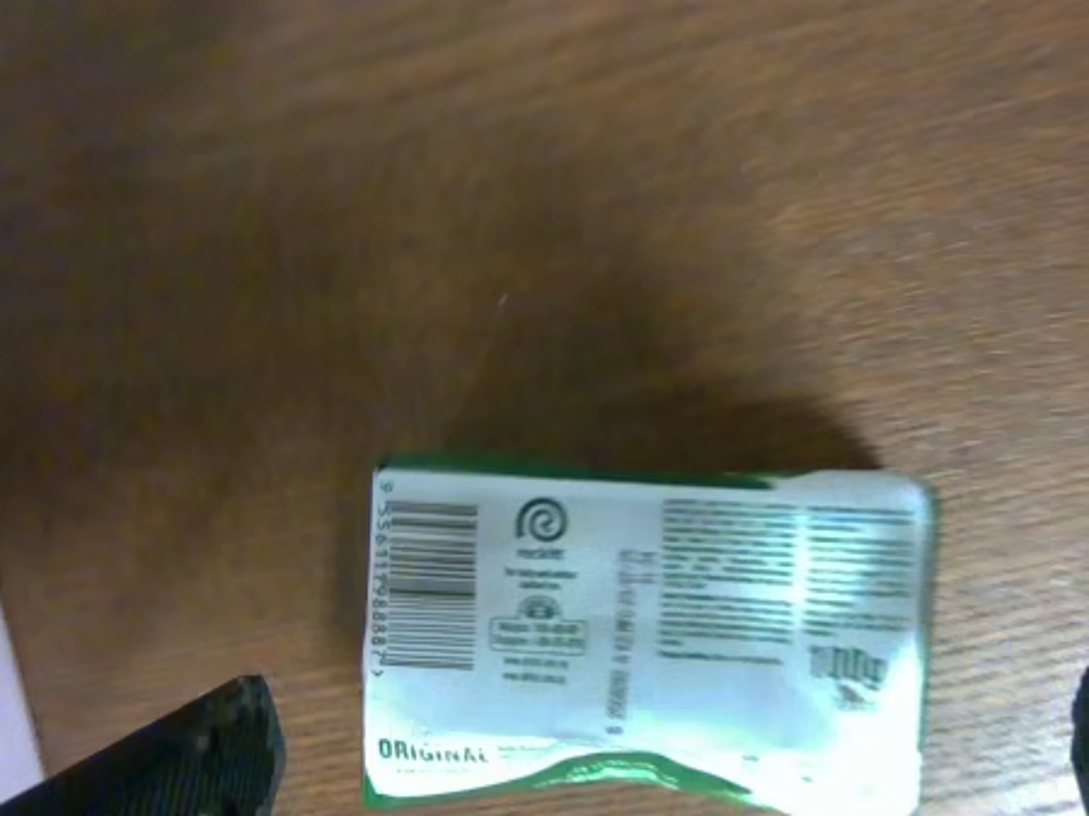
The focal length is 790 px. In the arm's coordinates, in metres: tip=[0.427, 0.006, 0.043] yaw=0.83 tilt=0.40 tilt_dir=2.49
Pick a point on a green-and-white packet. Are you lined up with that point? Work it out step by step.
Green-and-white packet: at (652, 640)
Where the gripper would land: (660, 660)
Gap right in the image ≈ -0.001 m
Gap up in the image ≈ 0.003 m
Image right, in the arm's axes = (cos(yaw), sin(yaw)) = (cos(0.83), sin(0.83)) = (0.675, 0.738)
Image up, in the arm's axes = (-sin(yaw), cos(yaw)) = (-0.738, 0.675)
Move = gap right × image right + gap up × image up = -0.001 × (0.675, 0.738) + 0.003 × (-0.738, 0.675) = (-0.003, 0.001) m
New position = tip + move = (0.427, 0.006) + (-0.003, 0.001) = (0.424, 0.007) m
Length of the move = √((-0.003)² + 0.001²) = 0.003 m
Lined up (within 0.02 m)? 0.003 < 0.02, so yes
